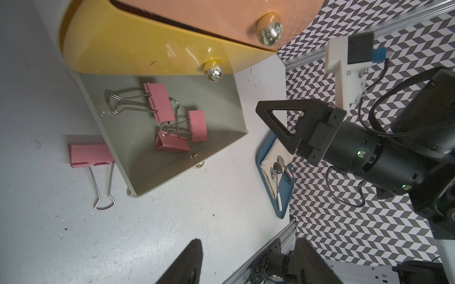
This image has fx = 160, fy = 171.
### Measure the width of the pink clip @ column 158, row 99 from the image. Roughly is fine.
3cm

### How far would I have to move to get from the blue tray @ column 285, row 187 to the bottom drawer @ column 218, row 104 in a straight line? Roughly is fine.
51cm

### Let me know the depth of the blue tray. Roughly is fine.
69cm

